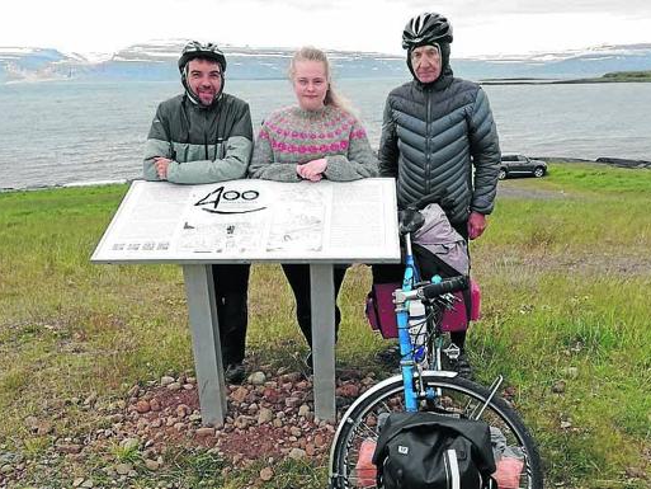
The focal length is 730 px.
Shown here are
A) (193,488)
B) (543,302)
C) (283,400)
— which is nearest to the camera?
(193,488)

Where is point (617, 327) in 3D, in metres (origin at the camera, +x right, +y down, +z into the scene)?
(2.34, 0.66, 5.82)

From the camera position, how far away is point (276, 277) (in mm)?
9341

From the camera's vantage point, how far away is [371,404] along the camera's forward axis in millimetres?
3457

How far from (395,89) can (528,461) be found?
2.37 meters

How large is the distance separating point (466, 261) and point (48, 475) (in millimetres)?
2725

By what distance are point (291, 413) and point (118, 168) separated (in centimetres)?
5213

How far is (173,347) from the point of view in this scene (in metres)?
5.96

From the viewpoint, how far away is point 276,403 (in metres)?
4.86

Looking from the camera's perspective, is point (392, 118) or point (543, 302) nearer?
point (392, 118)

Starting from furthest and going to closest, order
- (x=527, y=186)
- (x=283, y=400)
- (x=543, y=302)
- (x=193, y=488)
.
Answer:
(x=527, y=186) → (x=543, y=302) → (x=283, y=400) → (x=193, y=488)

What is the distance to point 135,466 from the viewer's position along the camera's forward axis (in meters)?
4.23

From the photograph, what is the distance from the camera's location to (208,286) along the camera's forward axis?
4291 millimetres

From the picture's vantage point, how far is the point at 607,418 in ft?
14.8

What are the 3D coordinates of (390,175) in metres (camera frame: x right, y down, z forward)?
(0.44, -0.47, 4.95)

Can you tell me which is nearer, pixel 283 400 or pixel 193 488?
pixel 193 488

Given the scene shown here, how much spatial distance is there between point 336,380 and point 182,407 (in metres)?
1.08

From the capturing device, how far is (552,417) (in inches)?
180

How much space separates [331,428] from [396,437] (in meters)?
1.66

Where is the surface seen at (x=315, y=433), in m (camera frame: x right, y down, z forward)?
(-0.06, 1.16, 4.47)

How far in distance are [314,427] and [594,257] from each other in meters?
7.60

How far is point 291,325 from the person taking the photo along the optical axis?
639cm
